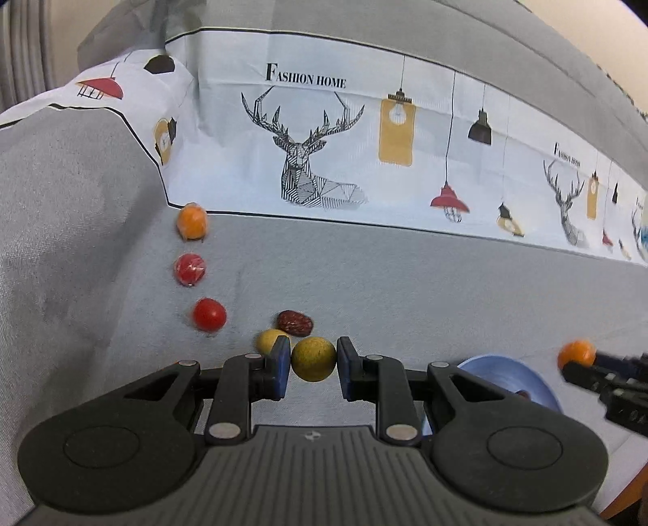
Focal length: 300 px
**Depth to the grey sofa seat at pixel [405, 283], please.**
34.7 centimeters

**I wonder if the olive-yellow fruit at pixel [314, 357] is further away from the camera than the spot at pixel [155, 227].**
No

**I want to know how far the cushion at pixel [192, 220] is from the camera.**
31.3 centimeters

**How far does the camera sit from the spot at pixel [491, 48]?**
37.7 centimeters

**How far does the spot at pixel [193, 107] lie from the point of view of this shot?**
38.6 centimeters

